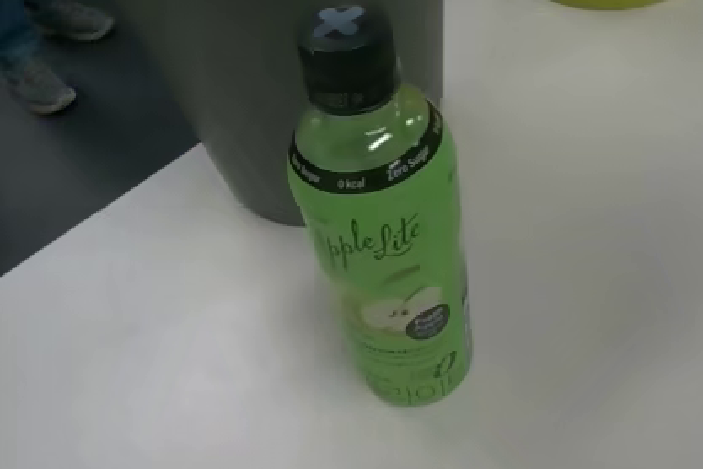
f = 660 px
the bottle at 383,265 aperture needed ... 6 centimetres.
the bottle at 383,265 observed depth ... 25 centimetres.
